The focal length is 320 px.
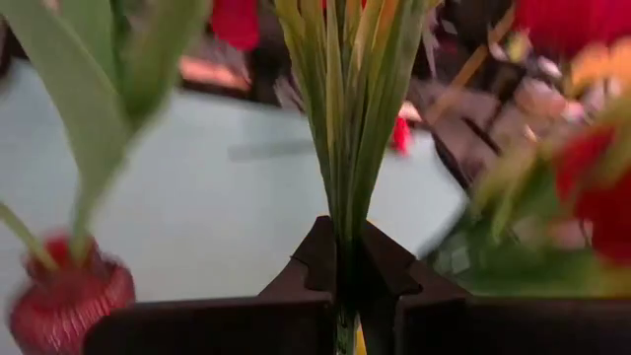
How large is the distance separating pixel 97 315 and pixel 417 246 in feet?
1.178

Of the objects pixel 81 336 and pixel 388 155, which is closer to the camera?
pixel 81 336

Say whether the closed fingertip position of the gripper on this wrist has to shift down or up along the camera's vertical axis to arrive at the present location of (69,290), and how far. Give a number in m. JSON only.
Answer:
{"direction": "down", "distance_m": 0.042}

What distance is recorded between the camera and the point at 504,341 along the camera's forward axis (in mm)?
36

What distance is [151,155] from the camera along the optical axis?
1.373ft

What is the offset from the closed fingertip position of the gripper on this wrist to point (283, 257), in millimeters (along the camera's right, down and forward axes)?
(-53, 71, 243)

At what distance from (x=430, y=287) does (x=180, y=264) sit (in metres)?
0.303

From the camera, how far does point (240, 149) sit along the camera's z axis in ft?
1.585

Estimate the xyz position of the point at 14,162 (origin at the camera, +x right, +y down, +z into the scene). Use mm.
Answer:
(-339, -16, 349)

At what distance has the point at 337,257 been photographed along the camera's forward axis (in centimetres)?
7.7

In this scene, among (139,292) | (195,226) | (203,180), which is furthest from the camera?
(203,180)

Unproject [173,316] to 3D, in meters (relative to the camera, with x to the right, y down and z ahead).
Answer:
(-0.016, 0.015, 0.034)

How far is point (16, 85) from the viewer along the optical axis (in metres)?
0.451

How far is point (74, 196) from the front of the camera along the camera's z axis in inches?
13.25

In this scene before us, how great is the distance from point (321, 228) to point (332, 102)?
36mm

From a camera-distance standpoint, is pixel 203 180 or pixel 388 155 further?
pixel 388 155

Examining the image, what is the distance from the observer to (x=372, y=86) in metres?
0.088

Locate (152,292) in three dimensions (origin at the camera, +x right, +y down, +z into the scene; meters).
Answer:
(-0.151, 0.103, 0.283)

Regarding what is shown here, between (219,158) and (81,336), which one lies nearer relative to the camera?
(81,336)

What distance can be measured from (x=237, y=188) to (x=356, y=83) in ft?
1.153

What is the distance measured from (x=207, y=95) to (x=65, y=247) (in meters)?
0.459

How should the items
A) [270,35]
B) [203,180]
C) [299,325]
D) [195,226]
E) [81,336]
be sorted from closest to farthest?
[299,325] → [81,336] → [195,226] → [203,180] → [270,35]

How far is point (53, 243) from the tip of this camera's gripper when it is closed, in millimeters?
162

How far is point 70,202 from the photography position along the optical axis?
1.082 feet

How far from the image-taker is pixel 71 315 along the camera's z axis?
17.0 cm

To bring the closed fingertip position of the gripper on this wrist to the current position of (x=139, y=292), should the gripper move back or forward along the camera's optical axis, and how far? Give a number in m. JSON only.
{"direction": "forward", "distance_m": 0.170}
